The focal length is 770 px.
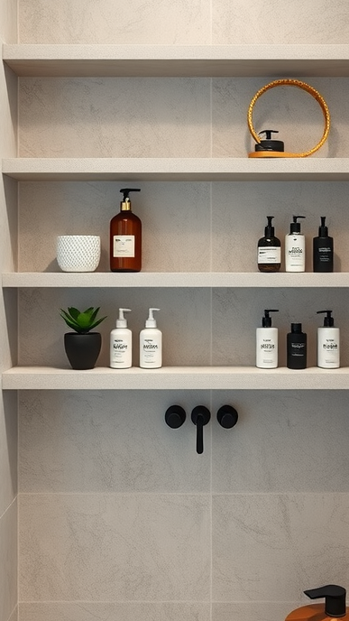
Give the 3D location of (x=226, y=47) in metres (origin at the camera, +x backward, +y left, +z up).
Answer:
(-2.07, -0.14, 0.72)

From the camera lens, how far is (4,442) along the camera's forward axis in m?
2.16

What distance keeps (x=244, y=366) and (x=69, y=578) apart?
2.70ft

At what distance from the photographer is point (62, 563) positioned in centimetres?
233

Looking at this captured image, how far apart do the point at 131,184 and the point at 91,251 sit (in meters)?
0.27

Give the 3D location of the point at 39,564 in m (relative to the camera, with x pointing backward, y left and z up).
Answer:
(-2.33, 0.41, -0.76)

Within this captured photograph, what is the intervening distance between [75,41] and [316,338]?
1138mm

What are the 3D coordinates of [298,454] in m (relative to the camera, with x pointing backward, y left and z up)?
(-2.29, -0.37, -0.43)

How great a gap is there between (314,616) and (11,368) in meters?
1.07

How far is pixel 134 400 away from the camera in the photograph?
90.7 inches

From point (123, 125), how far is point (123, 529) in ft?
3.96

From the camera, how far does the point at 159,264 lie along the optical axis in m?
2.29

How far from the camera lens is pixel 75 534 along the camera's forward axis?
91.5 inches

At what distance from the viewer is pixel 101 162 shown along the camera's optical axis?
2.10 metres

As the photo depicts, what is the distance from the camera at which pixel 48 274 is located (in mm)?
2135

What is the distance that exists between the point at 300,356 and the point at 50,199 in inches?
34.4

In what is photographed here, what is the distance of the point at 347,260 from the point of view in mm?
2277

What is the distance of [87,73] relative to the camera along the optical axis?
224cm
